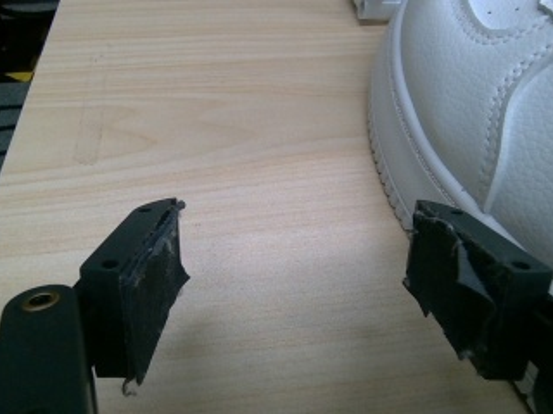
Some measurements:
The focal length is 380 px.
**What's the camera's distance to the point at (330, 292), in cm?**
12.1 centimetres

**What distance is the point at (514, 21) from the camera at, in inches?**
4.3 inches

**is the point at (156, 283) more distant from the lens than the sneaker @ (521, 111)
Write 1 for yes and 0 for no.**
0

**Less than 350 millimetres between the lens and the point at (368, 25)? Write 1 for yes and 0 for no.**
1

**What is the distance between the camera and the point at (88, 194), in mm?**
138 millimetres

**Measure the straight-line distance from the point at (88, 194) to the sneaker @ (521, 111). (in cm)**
14.1 centimetres

